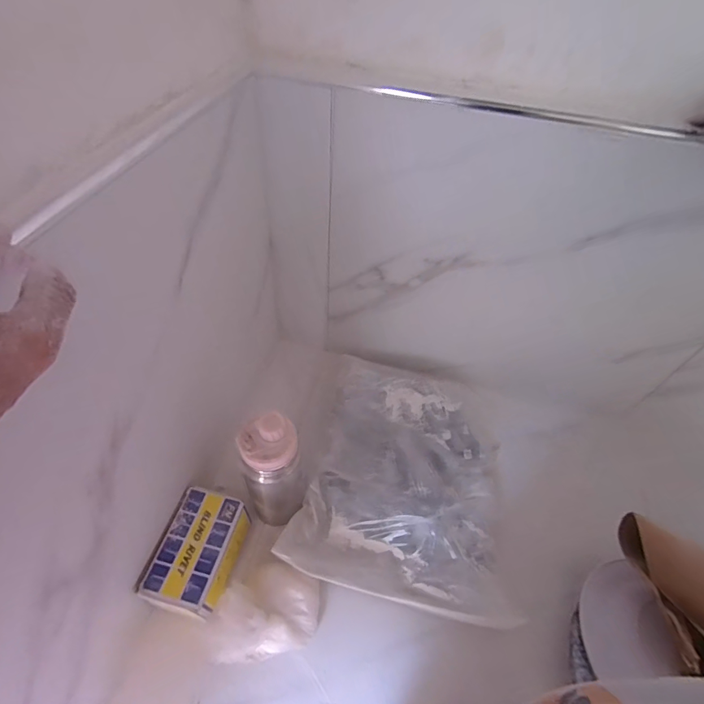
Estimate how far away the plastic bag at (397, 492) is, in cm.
62.5
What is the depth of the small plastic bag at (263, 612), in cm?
51.8
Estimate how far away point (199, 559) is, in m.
0.497
